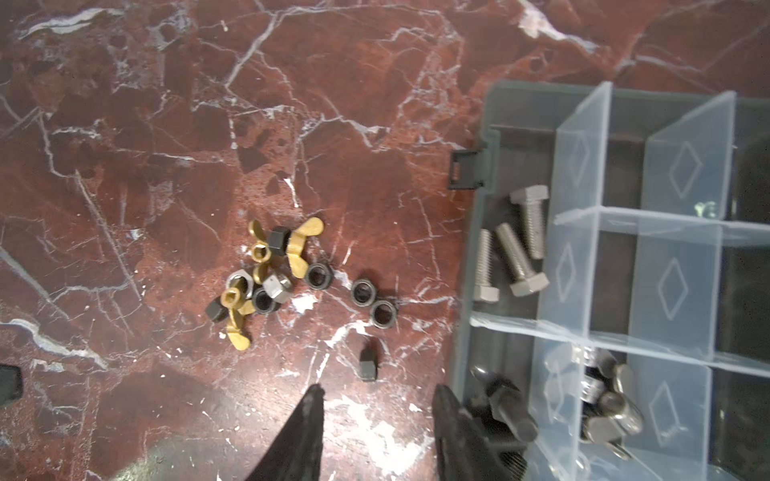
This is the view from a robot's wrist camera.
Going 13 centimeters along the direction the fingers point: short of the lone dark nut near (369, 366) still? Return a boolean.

false

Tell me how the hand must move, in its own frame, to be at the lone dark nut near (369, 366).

0.7 centimeters left / 8.0 centimeters down / 7.9 centimeters forward

